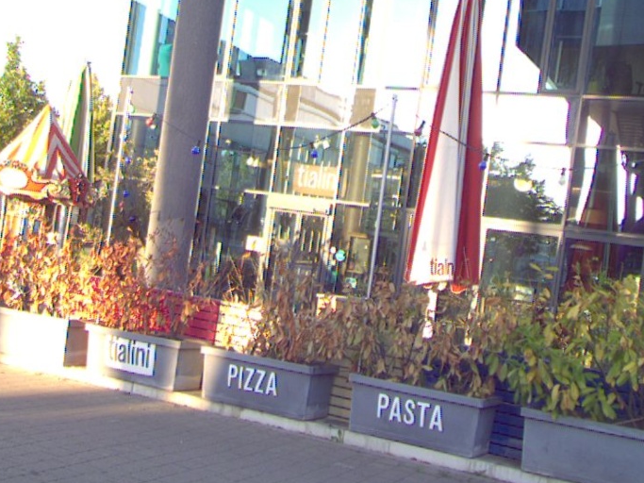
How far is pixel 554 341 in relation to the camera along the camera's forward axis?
6.32 meters

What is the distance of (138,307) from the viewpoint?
8.35 m

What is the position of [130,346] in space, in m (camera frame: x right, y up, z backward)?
(-1.64, -0.86, -7.86)

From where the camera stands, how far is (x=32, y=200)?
38.0ft

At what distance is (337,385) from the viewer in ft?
24.7

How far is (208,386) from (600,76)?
10072mm

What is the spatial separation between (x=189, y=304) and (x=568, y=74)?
30.0ft

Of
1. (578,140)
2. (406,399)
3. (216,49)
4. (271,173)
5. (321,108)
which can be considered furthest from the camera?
(271,173)

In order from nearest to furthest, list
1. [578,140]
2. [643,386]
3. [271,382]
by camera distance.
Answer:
[643,386], [271,382], [578,140]

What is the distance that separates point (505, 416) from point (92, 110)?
409 inches

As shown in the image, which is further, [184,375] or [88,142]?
[88,142]

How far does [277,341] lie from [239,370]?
0.38 metres

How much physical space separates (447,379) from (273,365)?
133 cm

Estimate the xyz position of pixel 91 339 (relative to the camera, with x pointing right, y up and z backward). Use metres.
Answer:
(-2.03, -0.83, -8.05)

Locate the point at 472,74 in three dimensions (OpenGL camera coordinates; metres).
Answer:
(1.70, 1.83, -10.80)

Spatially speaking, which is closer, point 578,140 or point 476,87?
point 476,87

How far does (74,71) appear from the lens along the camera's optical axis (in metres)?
15.2

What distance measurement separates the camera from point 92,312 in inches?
347

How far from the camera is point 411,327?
6.89 m

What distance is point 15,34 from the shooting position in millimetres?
30804

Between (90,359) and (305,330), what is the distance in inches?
86.2

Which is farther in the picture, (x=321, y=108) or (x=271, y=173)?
(x=271, y=173)

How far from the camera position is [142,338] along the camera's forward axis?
7.75 metres
